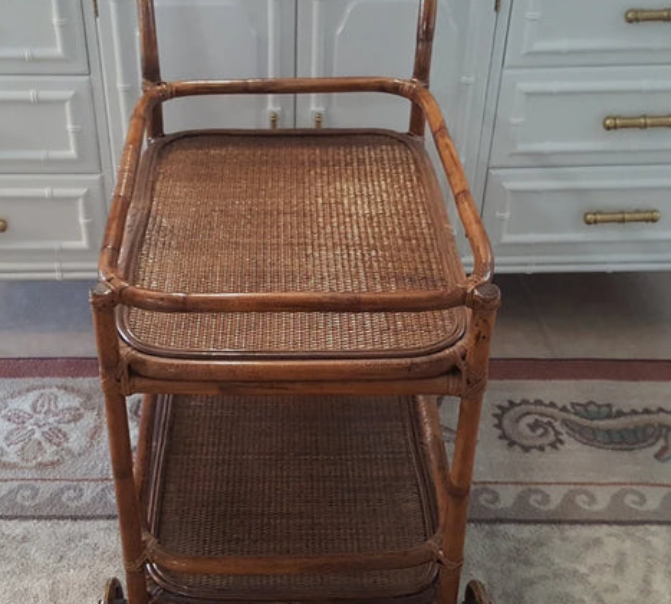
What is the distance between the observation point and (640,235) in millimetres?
1494

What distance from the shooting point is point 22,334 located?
5.26 feet

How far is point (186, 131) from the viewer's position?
1219 mm

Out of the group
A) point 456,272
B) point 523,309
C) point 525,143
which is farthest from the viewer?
point 523,309

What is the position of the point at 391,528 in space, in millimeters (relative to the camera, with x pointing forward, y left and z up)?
(1110, -69, -278)

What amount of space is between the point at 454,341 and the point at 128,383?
0.32m

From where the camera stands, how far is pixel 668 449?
55.6 inches

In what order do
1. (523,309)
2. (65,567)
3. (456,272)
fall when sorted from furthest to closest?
1. (523,309)
2. (65,567)
3. (456,272)

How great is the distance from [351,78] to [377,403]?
458mm

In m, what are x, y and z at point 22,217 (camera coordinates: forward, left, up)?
(1.40, 0.49, 0.13)

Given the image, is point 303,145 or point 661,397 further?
point 661,397

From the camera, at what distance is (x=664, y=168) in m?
1.43

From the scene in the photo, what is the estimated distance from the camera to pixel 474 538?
1246mm

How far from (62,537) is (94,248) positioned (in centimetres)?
47

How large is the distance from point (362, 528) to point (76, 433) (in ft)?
1.71

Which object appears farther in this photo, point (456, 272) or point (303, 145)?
point (303, 145)

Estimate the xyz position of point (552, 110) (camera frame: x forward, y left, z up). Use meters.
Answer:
(1.36, -0.32, 0.29)

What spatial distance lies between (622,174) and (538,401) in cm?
39

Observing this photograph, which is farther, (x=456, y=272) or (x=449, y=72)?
(x=449, y=72)

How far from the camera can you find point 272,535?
110 cm

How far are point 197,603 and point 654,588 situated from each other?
590 millimetres

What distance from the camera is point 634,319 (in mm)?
1705

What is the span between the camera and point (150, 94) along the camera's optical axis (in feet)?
3.78
